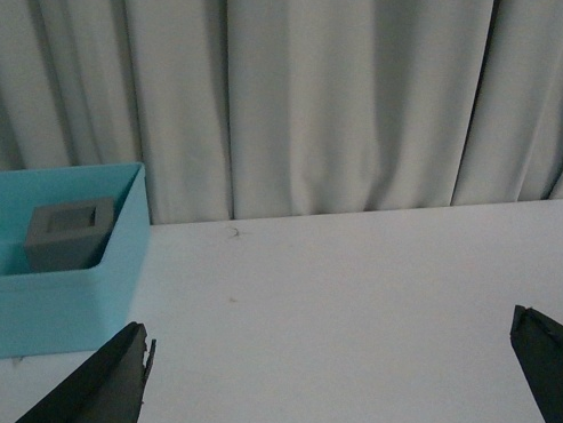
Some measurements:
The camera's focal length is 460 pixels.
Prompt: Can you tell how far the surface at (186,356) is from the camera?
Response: 43.8 cm

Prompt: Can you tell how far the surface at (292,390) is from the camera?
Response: 40.2 cm

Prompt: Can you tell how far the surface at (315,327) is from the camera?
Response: 47.1 cm

